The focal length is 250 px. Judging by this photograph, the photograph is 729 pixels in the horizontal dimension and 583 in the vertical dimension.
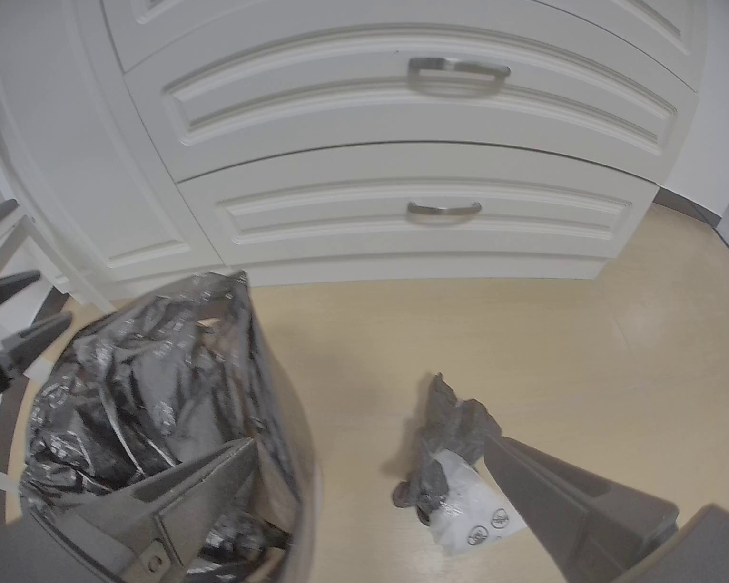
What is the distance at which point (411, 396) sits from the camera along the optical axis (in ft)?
1.113

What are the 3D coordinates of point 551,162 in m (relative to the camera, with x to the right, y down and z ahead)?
(0.252, -0.182, 0.269)

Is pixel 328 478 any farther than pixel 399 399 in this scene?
No

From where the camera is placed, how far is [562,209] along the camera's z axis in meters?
0.322

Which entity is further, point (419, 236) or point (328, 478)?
point (419, 236)

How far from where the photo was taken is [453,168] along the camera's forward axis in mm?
299

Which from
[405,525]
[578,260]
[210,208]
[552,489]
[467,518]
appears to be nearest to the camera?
[552,489]

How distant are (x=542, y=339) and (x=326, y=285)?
0.420 meters

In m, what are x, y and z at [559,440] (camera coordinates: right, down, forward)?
(0.290, 0.211, 0.261)

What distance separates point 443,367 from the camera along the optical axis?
0.363 meters

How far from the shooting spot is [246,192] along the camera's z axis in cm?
33.3

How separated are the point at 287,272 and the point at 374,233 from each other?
0.647 feet

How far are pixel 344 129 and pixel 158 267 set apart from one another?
479mm

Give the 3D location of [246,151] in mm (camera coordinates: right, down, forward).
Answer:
(-153, -186, 285)

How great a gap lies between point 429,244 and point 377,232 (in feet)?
0.297

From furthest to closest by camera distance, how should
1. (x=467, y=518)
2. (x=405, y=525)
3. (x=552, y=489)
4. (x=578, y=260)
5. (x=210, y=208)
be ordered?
(x=578, y=260)
(x=210, y=208)
(x=405, y=525)
(x=467, y=518)
(x=552, y=489)

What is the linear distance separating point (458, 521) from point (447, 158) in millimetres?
415

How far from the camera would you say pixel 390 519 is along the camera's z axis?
0.757 feet

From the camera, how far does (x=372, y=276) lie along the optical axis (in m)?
0.480

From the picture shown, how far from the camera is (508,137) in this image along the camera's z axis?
256mm

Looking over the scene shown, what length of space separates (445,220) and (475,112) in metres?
0.160

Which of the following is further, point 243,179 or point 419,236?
point 419,236

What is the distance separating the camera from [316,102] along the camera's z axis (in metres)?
0.243
